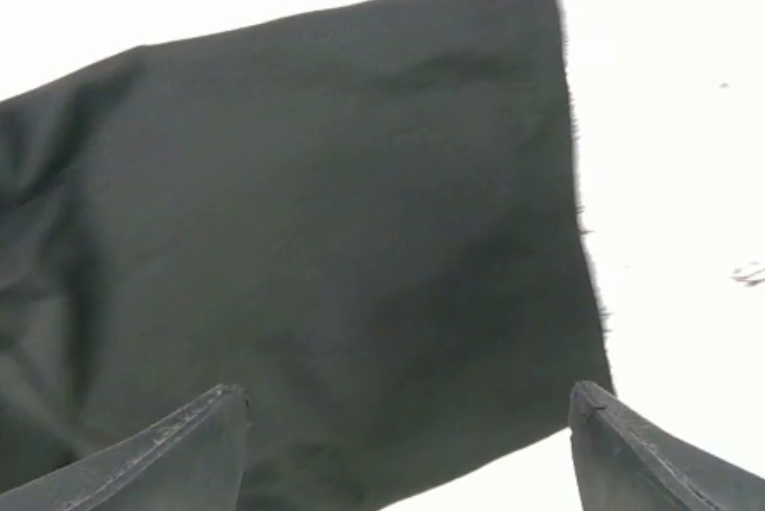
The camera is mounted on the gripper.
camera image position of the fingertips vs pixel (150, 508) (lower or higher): higher
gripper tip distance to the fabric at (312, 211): 7.7 centimeters
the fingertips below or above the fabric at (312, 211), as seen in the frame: below
